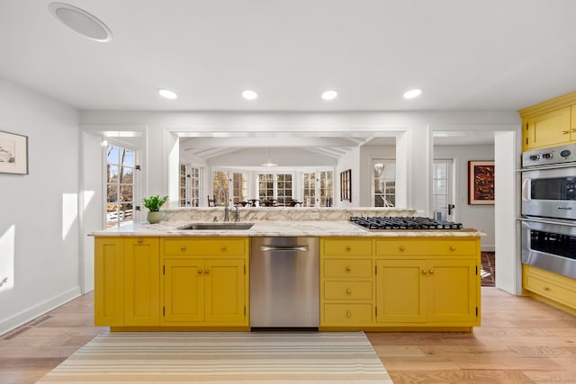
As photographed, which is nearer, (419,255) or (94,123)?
(419,255)

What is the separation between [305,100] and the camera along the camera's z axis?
2.74 metres

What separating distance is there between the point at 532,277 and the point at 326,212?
2372mm

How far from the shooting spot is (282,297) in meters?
2.27

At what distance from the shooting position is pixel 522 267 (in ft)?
10.4

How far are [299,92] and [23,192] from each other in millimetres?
2620

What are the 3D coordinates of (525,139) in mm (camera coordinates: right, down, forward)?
(2638, -581, 3090)

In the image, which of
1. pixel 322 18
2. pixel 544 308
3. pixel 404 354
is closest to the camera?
pixel 322 18

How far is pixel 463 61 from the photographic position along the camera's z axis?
1.98 metres

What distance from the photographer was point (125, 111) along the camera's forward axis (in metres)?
3.04

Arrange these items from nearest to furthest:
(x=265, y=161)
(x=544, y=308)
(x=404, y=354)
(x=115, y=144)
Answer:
1. (x=404, y=354)
2. (x=544, y=308)
3. (x=115, y=144)
4. (x=265, y=161)

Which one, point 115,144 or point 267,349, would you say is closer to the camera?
point 267,349

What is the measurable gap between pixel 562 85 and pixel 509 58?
1018 mm

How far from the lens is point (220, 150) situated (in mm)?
7586

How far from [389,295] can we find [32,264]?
10.5 feet

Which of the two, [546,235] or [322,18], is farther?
[546,235]

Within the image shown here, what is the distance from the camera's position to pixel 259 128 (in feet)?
10.1

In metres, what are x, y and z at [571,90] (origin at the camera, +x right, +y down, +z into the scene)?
(2.61, -0.94, 2.55)

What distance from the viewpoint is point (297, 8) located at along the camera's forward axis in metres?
1.42

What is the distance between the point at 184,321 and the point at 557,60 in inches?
134

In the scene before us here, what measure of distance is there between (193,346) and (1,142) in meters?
2.27

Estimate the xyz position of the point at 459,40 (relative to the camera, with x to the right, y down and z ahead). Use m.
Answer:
(1.06, -0.93, 1.71)

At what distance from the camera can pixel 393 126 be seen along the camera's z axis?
3066mm
